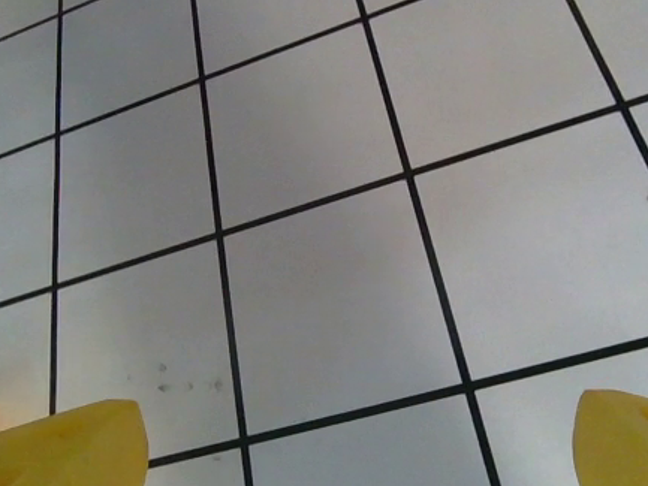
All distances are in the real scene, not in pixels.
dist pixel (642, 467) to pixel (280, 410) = 20.3 cm
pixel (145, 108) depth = 34.6 cm
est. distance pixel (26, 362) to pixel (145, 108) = 15.3 cm
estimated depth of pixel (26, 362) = 31.4 cm
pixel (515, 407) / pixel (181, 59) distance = 26.5 cm
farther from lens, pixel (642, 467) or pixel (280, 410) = pixel (280, 410)
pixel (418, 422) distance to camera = 24.2 cm
